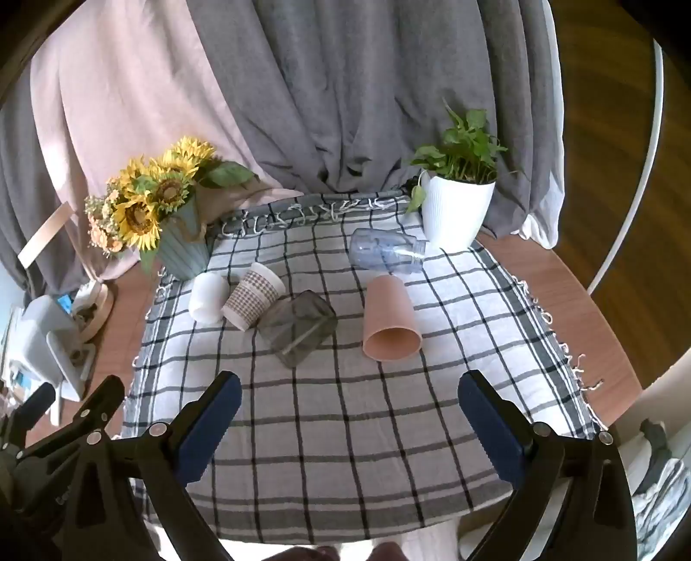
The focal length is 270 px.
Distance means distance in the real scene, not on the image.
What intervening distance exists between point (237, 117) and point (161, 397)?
1.892 feet

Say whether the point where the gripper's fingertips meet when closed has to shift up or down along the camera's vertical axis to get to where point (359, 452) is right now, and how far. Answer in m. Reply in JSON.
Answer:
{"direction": "down", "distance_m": 0.145}

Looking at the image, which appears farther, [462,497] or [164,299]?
[164,299]

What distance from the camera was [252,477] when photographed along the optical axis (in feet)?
0.824

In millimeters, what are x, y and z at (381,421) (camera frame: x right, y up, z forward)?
(38, -151, 296)

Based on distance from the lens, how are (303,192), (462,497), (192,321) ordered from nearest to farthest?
1. (462,497)
2. (192,321)
3. (303,192)

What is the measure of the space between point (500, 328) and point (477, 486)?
0.793ft

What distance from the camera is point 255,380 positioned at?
0.342 m

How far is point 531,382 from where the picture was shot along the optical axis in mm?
300

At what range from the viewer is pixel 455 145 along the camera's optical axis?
1.195ft

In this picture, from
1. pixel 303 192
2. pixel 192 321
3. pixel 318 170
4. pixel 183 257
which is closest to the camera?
pixel 192 321

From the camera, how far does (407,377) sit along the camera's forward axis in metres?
0.334

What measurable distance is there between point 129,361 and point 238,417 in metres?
0.281

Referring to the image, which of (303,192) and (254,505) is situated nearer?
(254,505)

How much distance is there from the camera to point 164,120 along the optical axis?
1.188 ft

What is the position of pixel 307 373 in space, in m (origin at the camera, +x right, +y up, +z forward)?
(-0.057, -0.104, 0.348)

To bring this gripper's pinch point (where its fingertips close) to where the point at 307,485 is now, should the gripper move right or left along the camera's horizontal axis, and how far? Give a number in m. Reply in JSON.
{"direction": "left", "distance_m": 0.049}

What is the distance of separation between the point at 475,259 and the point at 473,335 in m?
0.184

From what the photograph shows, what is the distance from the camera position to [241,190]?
545 mm

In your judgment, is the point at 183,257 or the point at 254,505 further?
the point at 183,257

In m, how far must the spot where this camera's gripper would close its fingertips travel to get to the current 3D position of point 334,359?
0.237

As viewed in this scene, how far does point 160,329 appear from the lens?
407 mm

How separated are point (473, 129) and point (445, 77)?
0.123m

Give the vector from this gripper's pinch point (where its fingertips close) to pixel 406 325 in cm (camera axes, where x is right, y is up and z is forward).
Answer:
(6.6, 0.3, 17.6)

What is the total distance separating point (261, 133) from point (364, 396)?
56.2 centimetres

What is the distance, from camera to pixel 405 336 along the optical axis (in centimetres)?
35.3

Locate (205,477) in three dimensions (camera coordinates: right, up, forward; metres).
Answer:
(-0.184, -0.232, 0.244)
